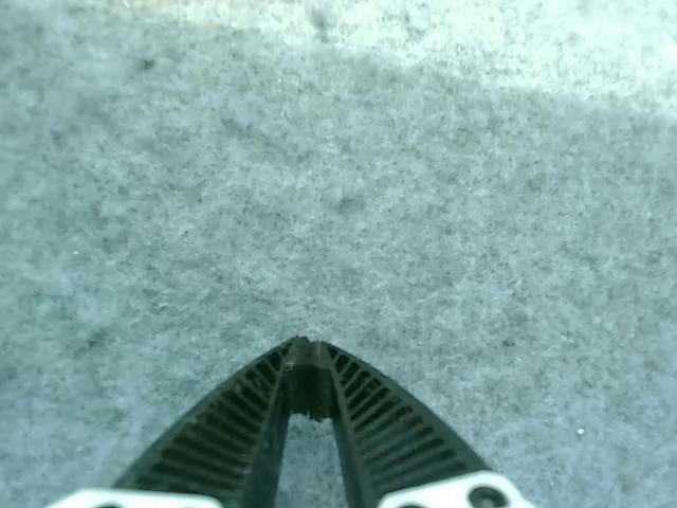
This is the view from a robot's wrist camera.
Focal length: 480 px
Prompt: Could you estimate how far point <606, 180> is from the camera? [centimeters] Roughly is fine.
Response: about 16 centimetres

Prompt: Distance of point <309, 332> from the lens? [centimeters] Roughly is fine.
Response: about 14 centimetres

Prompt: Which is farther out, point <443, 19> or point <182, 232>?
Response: point <443, 19>

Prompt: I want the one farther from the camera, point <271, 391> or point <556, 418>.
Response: point <556, 418>

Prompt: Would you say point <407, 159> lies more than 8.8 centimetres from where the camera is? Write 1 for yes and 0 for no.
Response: 1

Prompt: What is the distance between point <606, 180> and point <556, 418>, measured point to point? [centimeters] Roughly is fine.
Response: about 8 centimetres

